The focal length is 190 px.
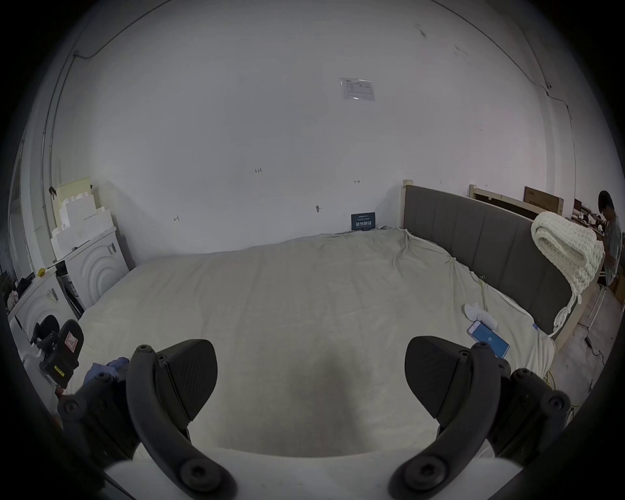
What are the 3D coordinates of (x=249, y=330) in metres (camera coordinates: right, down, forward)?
(-0.192, 0.241, 0.505)

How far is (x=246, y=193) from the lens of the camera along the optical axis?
3.521 feet

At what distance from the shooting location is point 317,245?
1038mm

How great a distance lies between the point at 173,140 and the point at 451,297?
5.521 feet

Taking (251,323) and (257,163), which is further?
(257,163)

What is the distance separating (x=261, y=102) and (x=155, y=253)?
134.3 centimetres

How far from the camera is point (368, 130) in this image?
3.280ft

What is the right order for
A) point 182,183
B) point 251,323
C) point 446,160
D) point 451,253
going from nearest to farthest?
1. point 251,323
2. point 451,253
3. point 182,183
4. point 446,160

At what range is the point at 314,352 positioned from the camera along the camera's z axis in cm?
43.0

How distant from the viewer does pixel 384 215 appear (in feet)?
4.097

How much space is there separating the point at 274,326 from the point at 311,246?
0.582 meters

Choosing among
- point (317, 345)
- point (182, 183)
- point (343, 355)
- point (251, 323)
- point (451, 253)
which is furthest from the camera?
point (182, 183)

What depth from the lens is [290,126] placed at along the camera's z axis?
947mm

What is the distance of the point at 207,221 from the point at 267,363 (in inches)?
40.61

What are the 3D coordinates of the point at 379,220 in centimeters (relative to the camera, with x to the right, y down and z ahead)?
(47.5, -21.6, 125.8)

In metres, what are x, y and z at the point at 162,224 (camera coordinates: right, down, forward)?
(-1.092, -0.189, 1.051)

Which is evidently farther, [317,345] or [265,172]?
[265,172]

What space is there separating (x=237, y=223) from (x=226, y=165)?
38.4 cm

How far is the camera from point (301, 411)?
0.953 ft

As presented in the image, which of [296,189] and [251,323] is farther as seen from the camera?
[296,189]

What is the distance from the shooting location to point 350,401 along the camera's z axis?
302 millimetres

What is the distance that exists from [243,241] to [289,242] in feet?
1.051

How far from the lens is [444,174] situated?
1.168 meters
